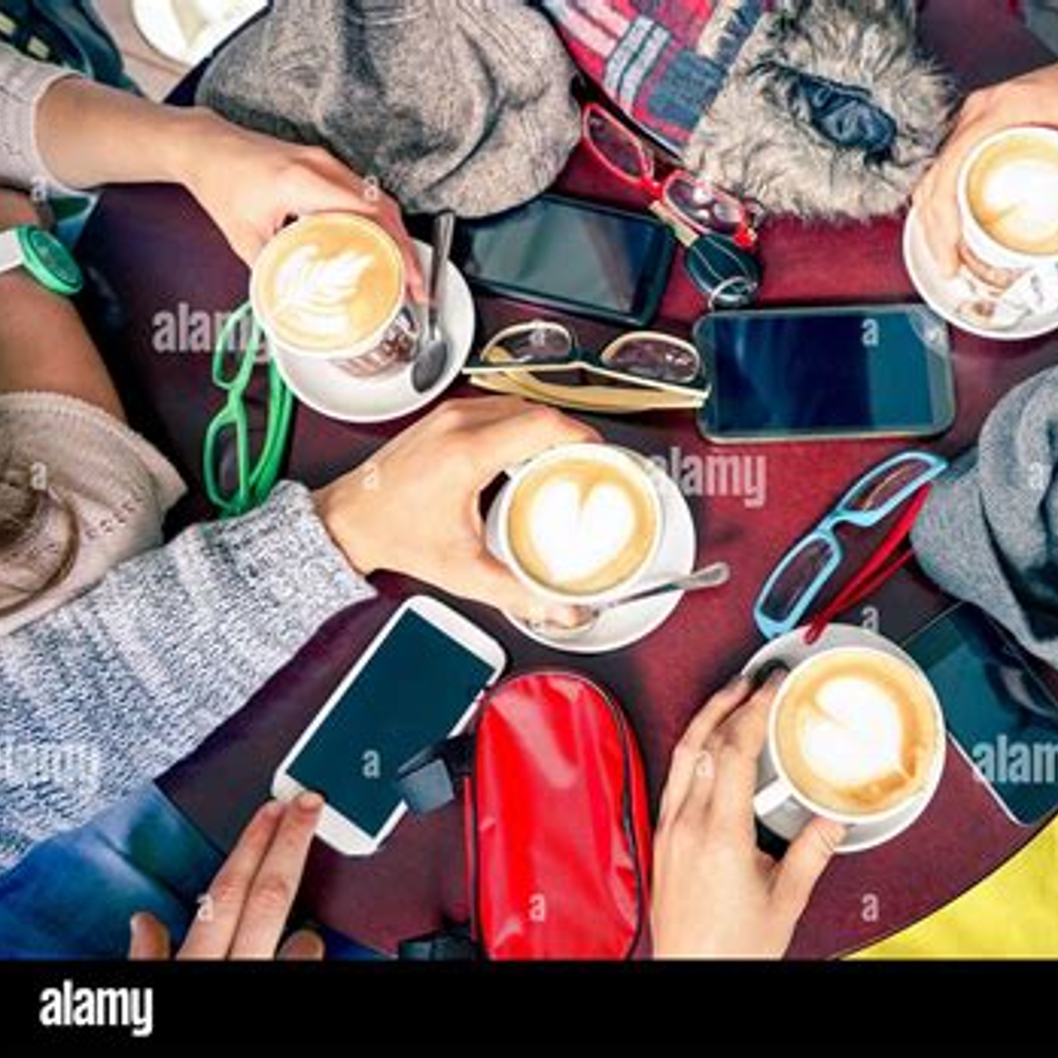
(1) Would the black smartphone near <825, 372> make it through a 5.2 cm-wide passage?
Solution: No.
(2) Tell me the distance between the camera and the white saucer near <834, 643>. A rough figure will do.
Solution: About 91 cm.
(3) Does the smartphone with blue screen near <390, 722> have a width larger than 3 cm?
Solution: Yes.
